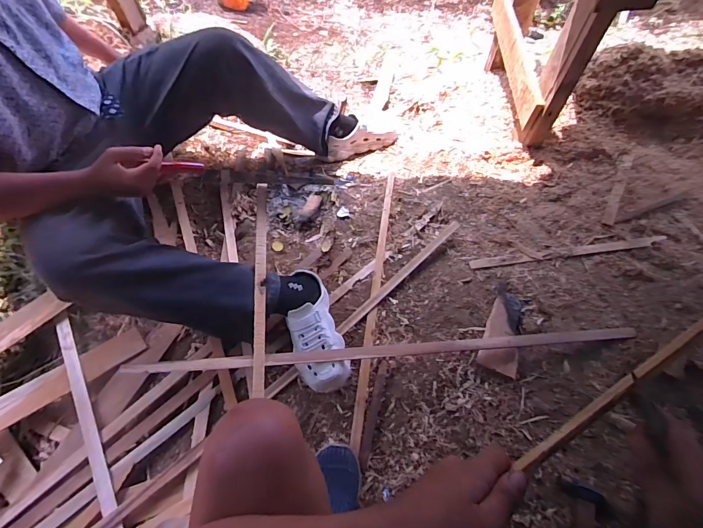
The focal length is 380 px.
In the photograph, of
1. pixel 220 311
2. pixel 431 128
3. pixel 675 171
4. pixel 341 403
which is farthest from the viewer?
pixel 431 128

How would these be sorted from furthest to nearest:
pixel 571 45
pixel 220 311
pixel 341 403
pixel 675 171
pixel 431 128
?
pixel 431 128 → pixel 675 171 → pixel 571 45 → pixel 341 403 → pixel 220 311

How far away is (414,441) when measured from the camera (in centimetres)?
76.2

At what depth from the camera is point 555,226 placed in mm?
1020

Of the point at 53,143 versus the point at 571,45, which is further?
the point at 571,45

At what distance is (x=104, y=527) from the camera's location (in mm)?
657

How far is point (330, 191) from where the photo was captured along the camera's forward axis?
108.8 centimetres

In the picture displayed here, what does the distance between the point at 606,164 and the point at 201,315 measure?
1158mm

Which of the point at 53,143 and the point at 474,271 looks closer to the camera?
the point at 53,143

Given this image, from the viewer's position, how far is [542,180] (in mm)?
1082

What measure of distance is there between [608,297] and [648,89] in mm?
645

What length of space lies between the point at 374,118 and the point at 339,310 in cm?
89.6

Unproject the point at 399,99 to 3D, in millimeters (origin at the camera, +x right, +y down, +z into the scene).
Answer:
(199, -681, 1573)

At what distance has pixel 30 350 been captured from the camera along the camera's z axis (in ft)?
2.622

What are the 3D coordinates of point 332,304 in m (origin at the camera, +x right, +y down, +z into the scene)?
(-0.045, 0.098, 0.910)

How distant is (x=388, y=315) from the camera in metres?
0.895

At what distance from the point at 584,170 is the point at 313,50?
1416mm

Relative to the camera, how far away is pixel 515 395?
81.0 cm

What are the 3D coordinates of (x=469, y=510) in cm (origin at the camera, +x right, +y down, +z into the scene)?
(9.0, 18.8, 28.9)

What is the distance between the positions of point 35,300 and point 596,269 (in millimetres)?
1331

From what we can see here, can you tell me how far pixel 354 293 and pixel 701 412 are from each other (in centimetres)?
78.7

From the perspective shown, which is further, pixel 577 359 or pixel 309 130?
pixel 309 130

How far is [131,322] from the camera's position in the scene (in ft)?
2.822
